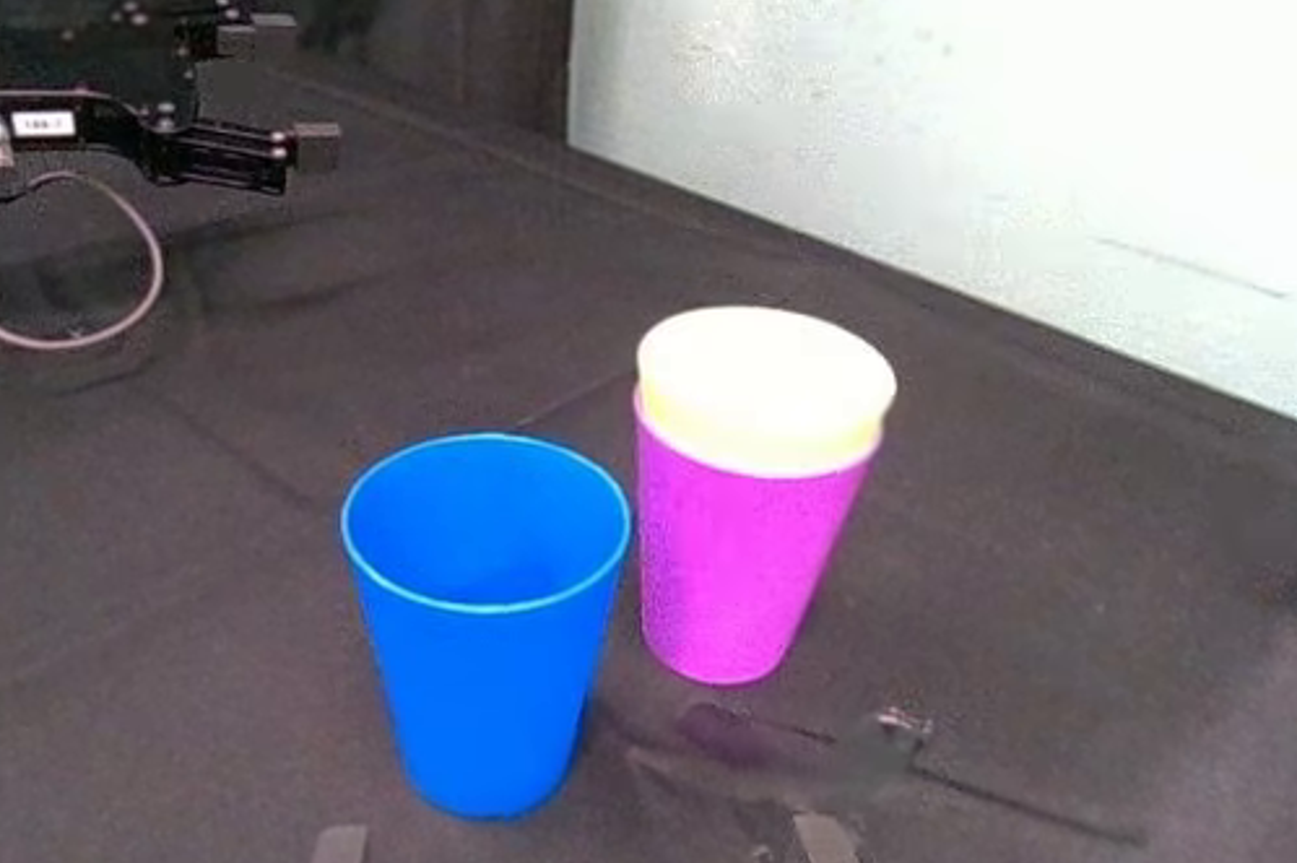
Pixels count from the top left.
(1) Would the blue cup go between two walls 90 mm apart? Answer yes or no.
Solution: Yes
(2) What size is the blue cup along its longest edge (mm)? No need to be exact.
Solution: 93 mm
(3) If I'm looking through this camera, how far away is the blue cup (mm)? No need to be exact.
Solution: 202 mm
